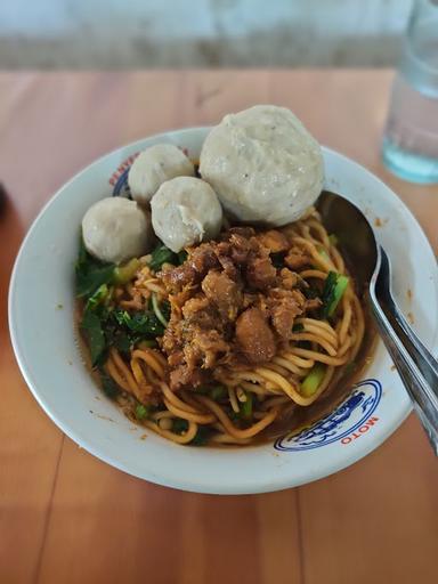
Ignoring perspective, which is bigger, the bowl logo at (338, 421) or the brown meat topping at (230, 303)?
the brown meat topping

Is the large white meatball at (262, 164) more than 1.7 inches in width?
yep

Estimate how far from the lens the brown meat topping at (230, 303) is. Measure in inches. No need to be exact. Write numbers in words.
fifteen inches

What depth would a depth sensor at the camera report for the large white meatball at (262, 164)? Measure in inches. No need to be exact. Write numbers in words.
sixteen inches

